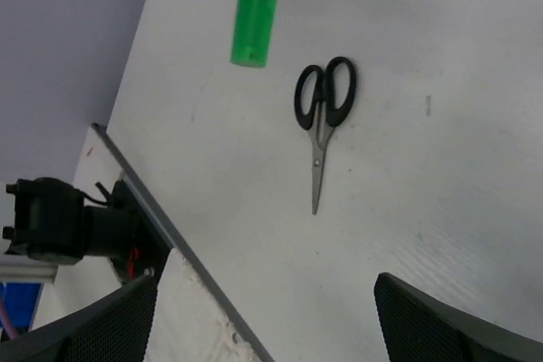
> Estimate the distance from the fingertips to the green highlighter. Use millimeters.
The green highlighter is 107 mm away.
